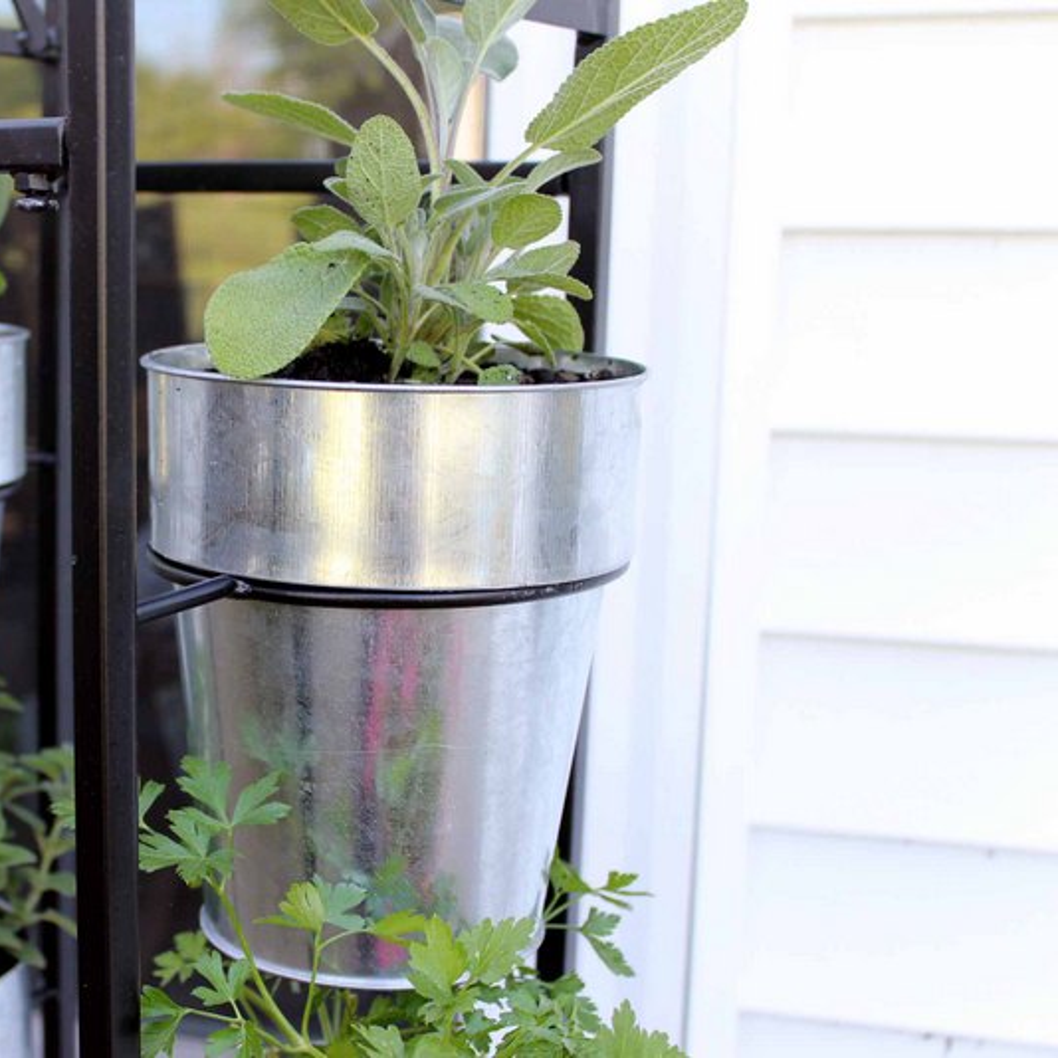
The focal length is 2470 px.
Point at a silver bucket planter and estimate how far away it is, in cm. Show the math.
Location: (393, 627)
Edges: (393, 389), (393, 983)
Size in pixels = 983 - 389 = 594 px
Physical size ≈ 16.4 cm
Distance from the camera = focal length × physical size / size in pixels = 2470 × 16.4 / 594 = 68.2 cm
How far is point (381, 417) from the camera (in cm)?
65.6
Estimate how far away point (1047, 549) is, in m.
0.84
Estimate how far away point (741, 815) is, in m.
0.87
